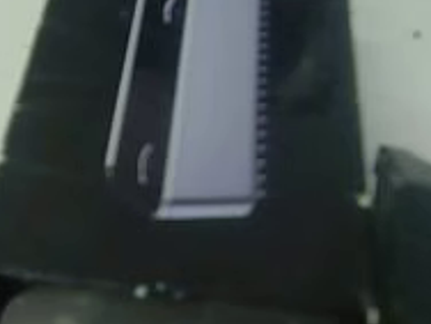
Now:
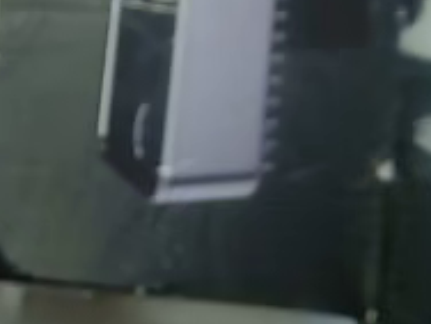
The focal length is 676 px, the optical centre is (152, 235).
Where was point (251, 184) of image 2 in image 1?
moved
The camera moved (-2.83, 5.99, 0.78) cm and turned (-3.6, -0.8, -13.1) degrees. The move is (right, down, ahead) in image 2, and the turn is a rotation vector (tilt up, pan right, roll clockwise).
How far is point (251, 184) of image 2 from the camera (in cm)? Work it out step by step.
Same point in image 1: it moved, so can't triangulate
Depth by eye ≈ 9.0 cm
